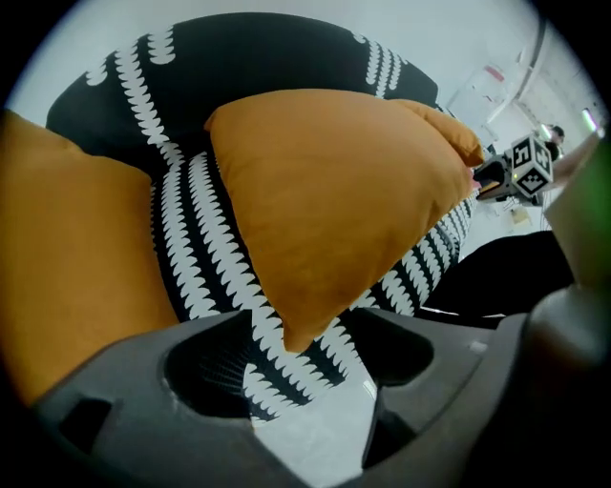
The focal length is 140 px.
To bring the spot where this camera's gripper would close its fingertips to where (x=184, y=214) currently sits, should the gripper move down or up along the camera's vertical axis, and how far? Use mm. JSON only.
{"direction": "up", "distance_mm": 101}

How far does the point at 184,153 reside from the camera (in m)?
0.246

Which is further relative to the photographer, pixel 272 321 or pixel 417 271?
pixel 417 271

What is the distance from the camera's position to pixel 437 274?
0.255 m

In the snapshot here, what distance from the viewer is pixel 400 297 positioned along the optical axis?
21.7 cm

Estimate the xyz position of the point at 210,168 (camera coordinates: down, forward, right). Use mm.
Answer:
(-157, 255, -201)

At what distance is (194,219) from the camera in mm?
208

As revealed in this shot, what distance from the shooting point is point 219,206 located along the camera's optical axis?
0.222m

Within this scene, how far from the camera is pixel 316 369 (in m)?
0.167

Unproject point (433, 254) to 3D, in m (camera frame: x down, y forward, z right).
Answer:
(0.028, 0.264, 0.292)

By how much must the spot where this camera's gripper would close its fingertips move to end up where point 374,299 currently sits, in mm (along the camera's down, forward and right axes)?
(39, 97, 102)

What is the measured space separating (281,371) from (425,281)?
12.05 inches

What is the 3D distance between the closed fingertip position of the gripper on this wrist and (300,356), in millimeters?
123

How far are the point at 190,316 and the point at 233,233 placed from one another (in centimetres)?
13.8

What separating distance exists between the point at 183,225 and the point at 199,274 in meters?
0.094

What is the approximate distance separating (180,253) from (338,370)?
0.302 m

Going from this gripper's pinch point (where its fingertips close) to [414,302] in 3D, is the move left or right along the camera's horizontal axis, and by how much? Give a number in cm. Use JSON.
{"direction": "right", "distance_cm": 19.9}

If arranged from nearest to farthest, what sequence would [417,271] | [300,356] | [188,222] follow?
1. [300,356]
2. [188,222]
3. [417,271]

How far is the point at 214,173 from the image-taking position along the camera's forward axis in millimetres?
249

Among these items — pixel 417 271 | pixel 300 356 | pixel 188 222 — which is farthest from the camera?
pixel 417 271

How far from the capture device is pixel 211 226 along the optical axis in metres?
0.207

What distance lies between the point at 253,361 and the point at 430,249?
1.292 ft

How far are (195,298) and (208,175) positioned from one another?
23.3 centimetres

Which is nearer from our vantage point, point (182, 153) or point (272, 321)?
point (272, 321)

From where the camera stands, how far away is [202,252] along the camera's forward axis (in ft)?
0.628

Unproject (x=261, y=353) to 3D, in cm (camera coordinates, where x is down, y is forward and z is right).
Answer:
(15.1, 16.1, -6.0)

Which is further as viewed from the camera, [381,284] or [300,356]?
[381,284]
